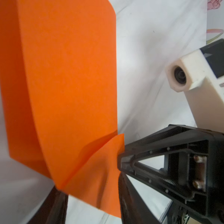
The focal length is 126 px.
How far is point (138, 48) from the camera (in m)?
0.159
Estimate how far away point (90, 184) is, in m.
0.100
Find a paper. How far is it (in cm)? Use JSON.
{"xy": [68, 77], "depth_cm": 8.3}
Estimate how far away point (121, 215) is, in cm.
8.5
